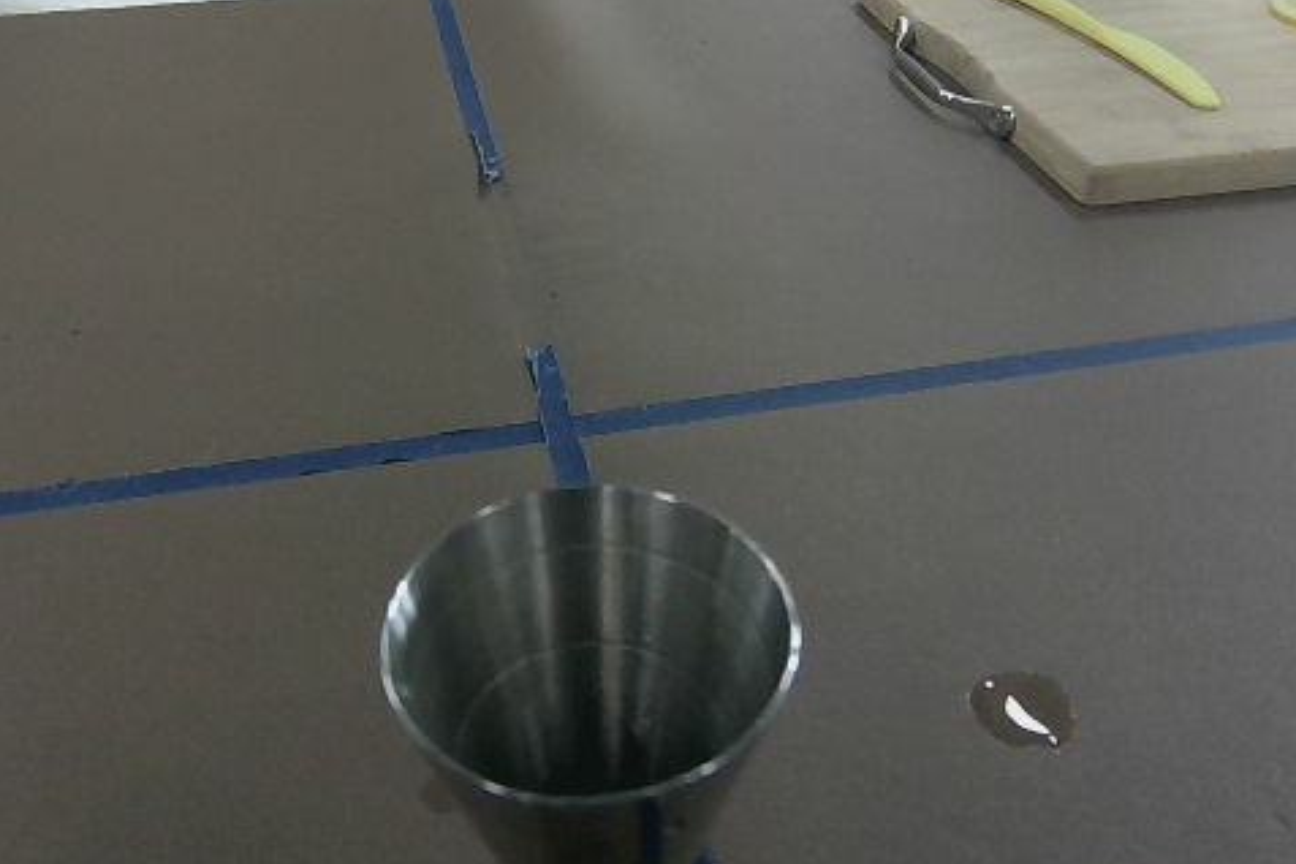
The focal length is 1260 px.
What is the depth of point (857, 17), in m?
0.639
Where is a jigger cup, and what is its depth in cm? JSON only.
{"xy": [593, 645], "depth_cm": 17.0}
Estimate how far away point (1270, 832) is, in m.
0.250
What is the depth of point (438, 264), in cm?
43.9
